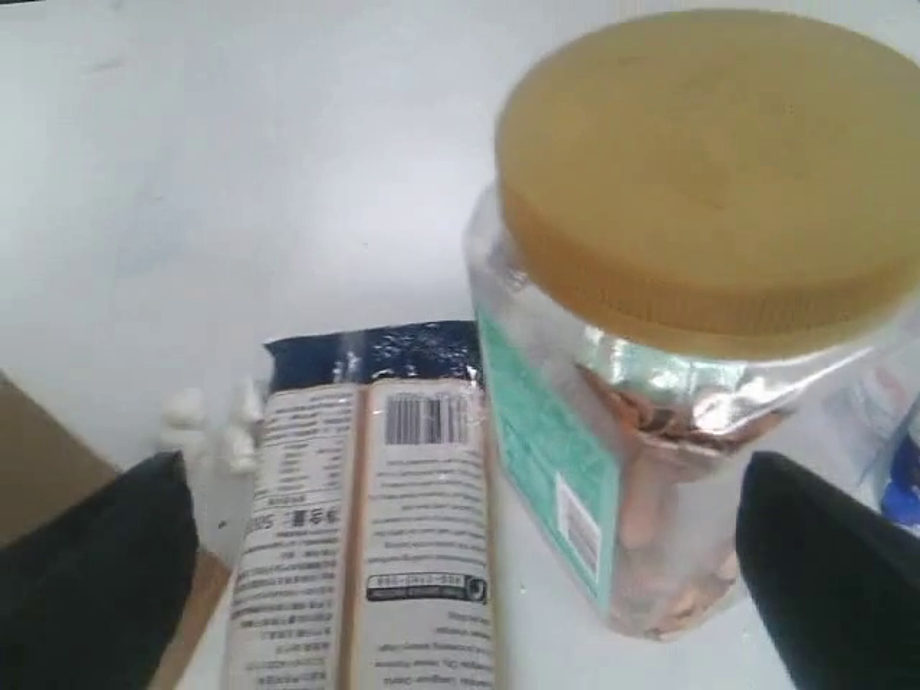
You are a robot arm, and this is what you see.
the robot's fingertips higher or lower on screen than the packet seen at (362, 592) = higher
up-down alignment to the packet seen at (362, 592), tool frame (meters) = 0.09 down
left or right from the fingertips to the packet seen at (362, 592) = left
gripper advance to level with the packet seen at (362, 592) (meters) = 0.08
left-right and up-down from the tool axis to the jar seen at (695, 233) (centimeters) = 4 right, then 4 up
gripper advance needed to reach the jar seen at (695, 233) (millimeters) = 20
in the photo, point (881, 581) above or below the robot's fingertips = below
